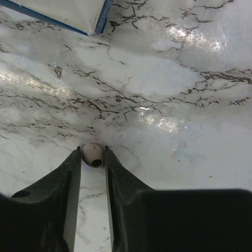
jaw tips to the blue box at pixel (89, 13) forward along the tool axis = 0.009 m
